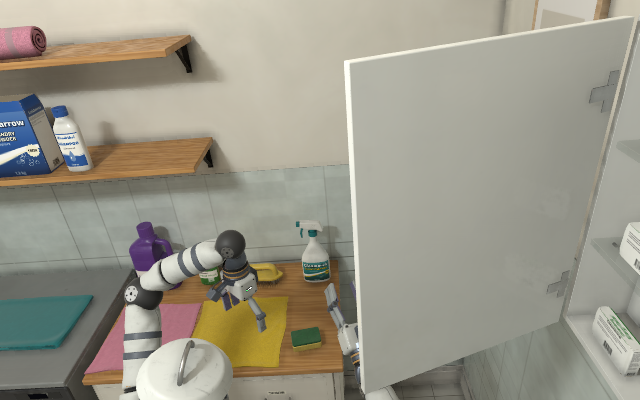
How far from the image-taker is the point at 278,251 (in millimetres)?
1824

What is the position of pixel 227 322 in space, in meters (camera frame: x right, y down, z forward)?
(-0.330, 0.437, 1.556)

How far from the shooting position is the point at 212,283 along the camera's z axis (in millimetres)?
1747

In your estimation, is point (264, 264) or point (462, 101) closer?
point (462, 101)

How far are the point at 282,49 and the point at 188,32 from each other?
30.6 cm

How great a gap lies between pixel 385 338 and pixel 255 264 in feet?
3.51

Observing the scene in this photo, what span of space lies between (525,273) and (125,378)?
34.59 inches

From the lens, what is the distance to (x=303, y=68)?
4.794ft

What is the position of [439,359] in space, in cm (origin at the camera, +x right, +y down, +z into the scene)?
(21.3, 28.4, 77.7)

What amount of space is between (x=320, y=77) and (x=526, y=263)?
38.05 inches

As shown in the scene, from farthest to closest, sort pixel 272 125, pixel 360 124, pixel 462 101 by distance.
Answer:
pixel 272 125 → pixel 462 101 → pixel 360 124

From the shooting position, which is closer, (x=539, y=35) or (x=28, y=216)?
(x=539, y=35)

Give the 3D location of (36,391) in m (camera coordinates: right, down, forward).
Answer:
(-0.889, 0.601, 1.368)

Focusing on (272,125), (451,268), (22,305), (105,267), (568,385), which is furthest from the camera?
(105,267)

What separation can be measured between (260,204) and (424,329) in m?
1.09

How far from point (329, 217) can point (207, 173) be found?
50.2 cm

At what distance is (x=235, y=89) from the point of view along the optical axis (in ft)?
4.91

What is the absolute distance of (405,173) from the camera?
571mm

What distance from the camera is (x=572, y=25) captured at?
1.854ft

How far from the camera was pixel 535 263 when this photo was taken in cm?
74.9

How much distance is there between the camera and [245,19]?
1.39 metres

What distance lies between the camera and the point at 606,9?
33.96 inches
